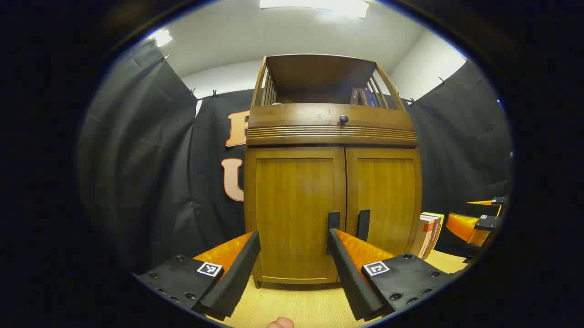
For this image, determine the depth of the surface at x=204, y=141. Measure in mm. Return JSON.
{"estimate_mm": 1060}

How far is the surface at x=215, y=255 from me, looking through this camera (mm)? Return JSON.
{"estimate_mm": 83}

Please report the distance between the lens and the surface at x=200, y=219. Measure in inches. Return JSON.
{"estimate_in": 34.0}

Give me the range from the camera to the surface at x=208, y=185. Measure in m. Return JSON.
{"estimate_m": 0.980}

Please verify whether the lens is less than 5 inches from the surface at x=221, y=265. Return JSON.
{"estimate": true}

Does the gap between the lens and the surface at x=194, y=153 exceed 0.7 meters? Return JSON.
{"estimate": true}

